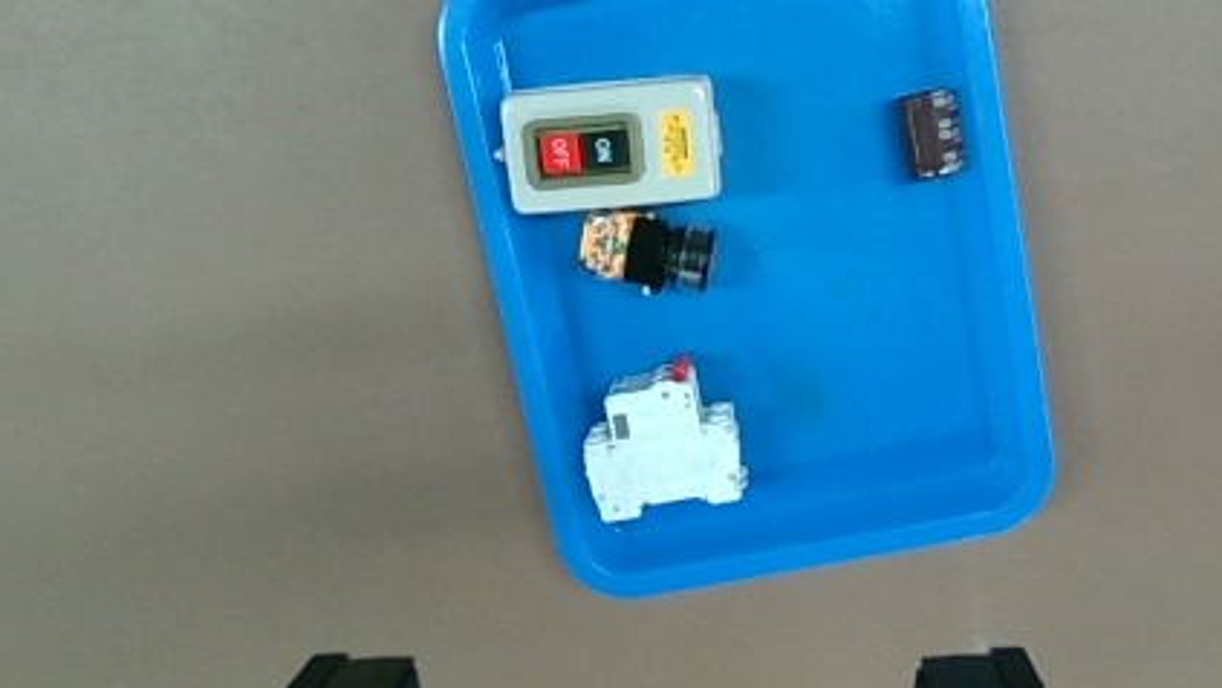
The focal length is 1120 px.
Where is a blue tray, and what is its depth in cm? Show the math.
Pixel: (862, 322)
Opposite edges: (497, 296), (1012, 193)
Apparent size = √((1012 - 497)² + (296 - 193)²) = 525 px
True size ≈ 26.1 cm
Distance = focal length · true size / apparent size = 1120 · 26.1 / 525 = 55.7 cm
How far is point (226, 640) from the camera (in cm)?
63.3
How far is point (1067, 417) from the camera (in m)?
0.606
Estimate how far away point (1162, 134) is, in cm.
57.5
